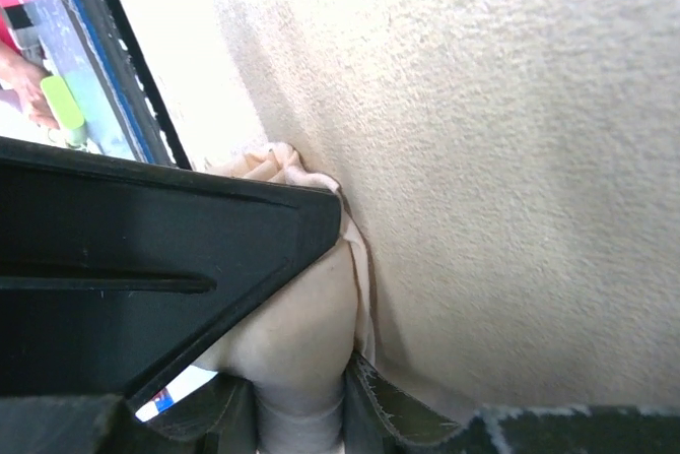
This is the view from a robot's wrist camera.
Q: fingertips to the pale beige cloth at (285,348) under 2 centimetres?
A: No.
